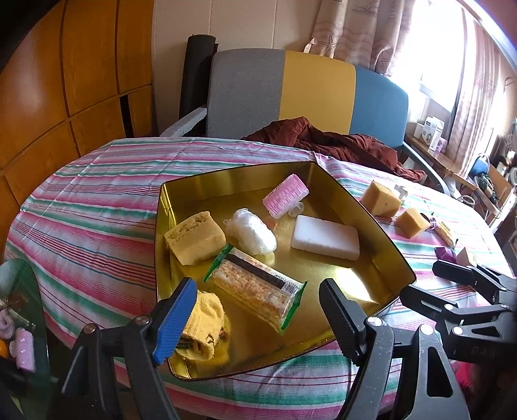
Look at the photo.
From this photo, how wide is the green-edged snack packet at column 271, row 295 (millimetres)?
I'd say 50 mm.
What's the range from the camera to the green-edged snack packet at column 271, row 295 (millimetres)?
Around 191 mm.
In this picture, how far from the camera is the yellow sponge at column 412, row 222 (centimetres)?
The yellow sponge at column 412, row 222 sits about 29.7 cm away.
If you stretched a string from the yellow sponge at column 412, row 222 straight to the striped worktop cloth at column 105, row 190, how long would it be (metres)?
Around 0.649 m, point to point.
